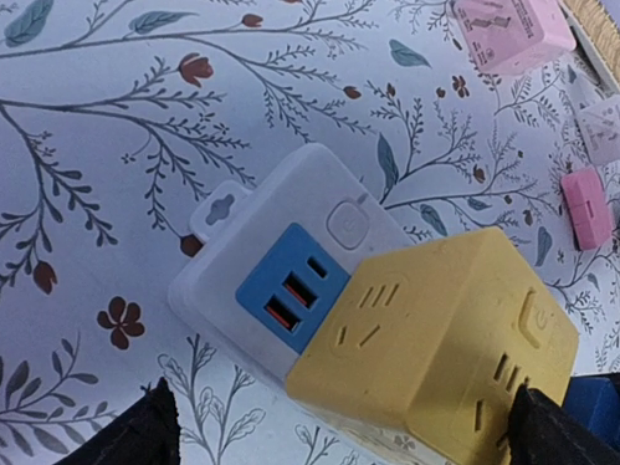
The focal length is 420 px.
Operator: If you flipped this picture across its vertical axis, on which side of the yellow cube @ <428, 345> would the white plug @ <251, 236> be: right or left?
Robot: Right
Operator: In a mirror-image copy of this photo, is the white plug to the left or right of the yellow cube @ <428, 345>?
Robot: Right
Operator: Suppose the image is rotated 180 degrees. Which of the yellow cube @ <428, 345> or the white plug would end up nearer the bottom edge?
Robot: The white plug
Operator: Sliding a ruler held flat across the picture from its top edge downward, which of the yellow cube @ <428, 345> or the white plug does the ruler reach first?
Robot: The white plug
